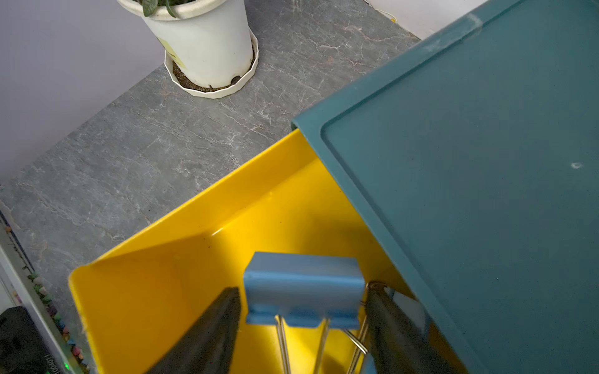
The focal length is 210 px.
wrist-cam vertical offset from the gripper axis to the blue binder clip at <303, 278>	up: 0.015 meters
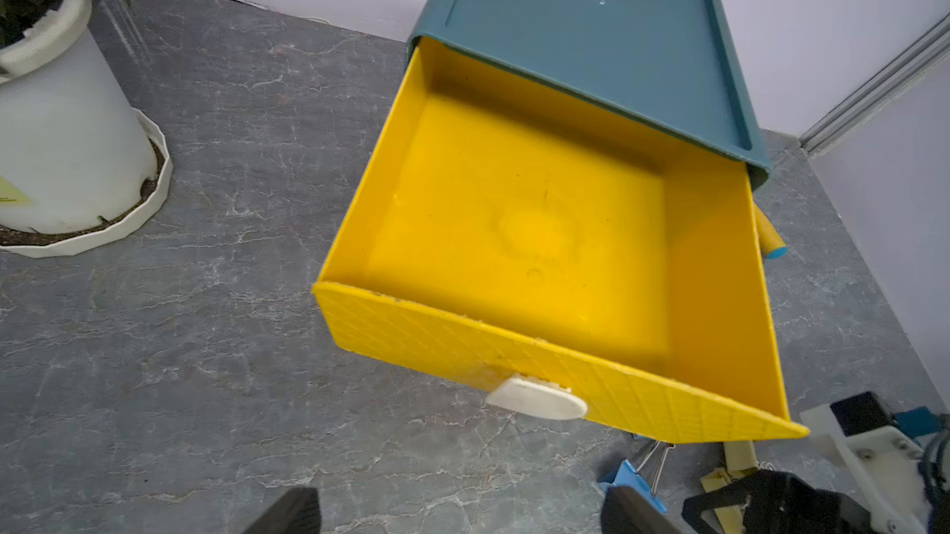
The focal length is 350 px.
wrist-cam vertical offset from the gripper axis to the plant pot at <47, 133>	up: 0.078 meters
